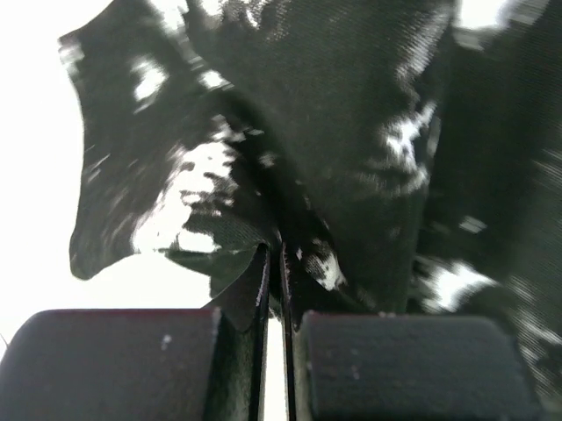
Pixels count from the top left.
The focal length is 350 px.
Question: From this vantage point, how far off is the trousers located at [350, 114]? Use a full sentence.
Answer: Measured from the camera, the trousers located at [350, 114] is 0.139 m away.

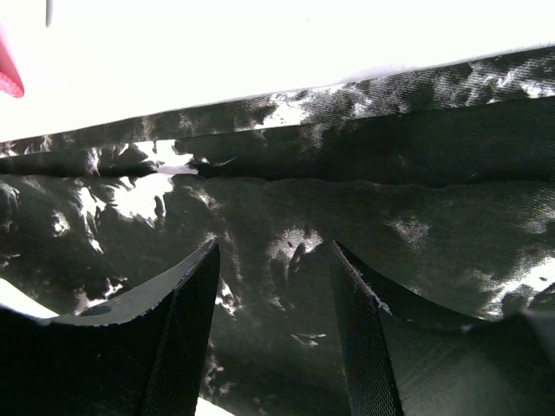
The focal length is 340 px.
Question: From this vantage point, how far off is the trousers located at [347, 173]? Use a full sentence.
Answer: Measured from the camera, the trousers located at [347, 173] is 0.174 m away.

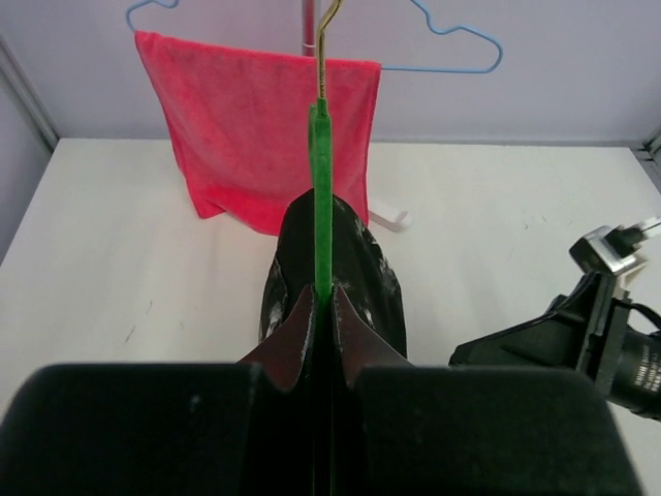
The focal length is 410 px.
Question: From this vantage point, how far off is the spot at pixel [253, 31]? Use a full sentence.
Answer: Measured from the camera, the spot at pixel [253, 31] is 0.591 m away.

